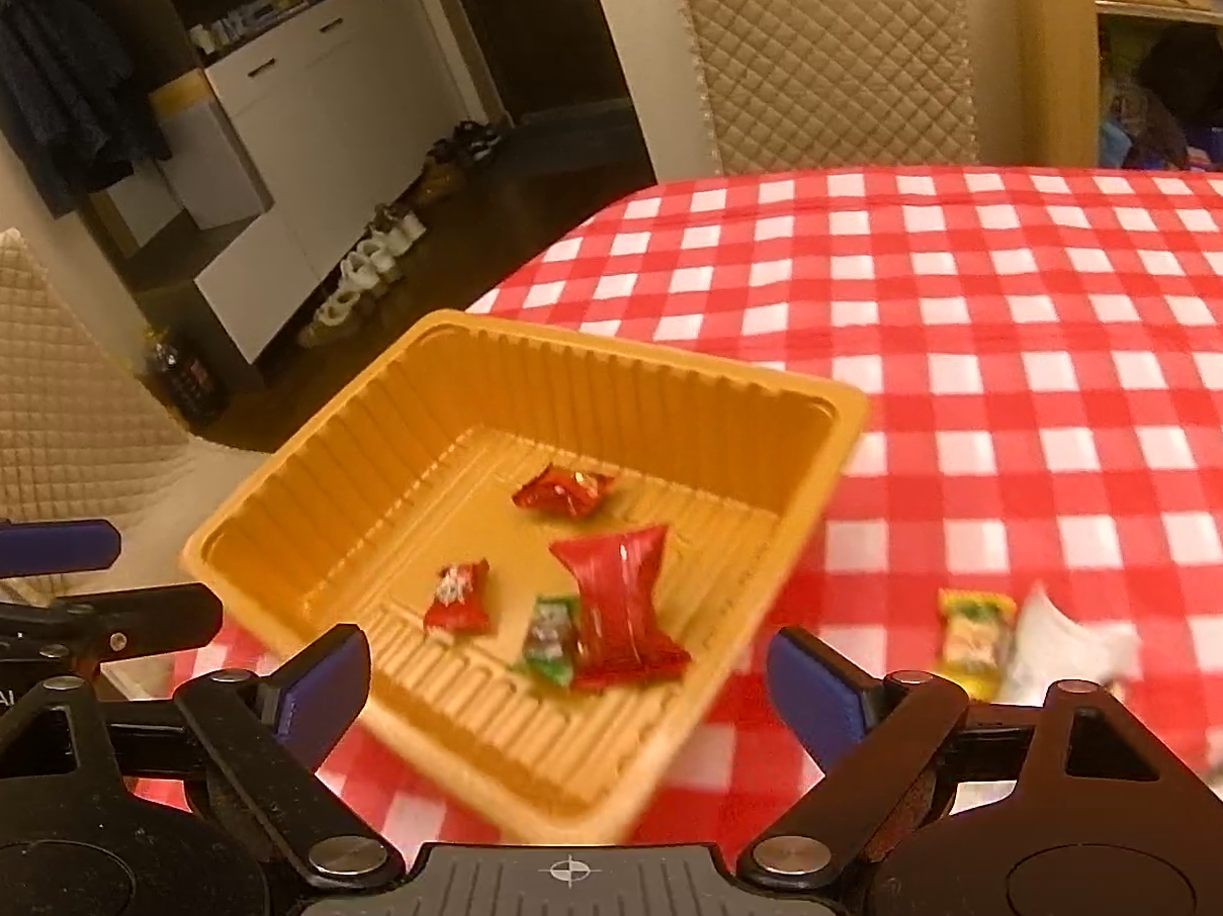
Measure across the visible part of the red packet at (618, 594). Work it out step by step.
Actual size: about 6.2 cm
Endpoints: (608, 535), (633, 683)
Size in the image = sqrt((633 - 608)^2 + (683 - 535)^2) = 150 px
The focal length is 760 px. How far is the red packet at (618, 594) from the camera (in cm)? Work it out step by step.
Depth = focal length * actual size / size in the image = 760 * 6.2 / 150 = 31.4 cm
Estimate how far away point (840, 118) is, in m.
1.00
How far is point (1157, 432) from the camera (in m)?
0.29
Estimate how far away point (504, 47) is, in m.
2.87
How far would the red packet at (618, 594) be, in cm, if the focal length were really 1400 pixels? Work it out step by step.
Depth = focal length * actual size / size in the image = 1400 * 6.2 / 150 = 57.9 cm
